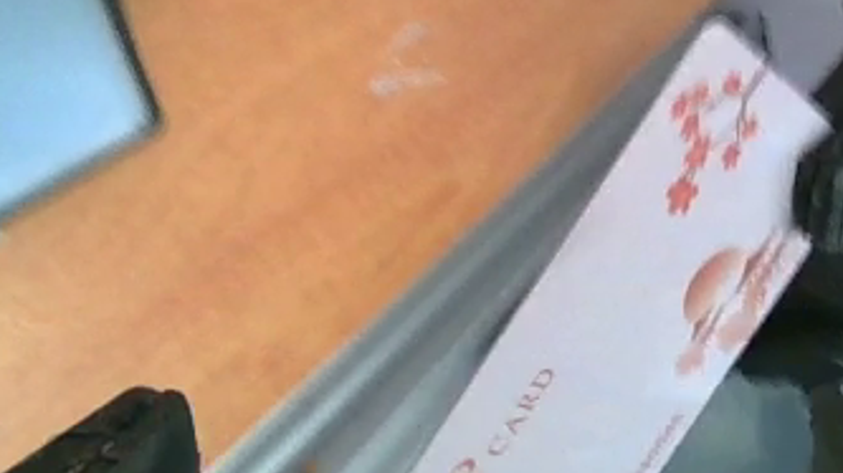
remaining stroke from fingertips to the card (m) ... 0.047
L/R of the card w.r.t. gripper ... right
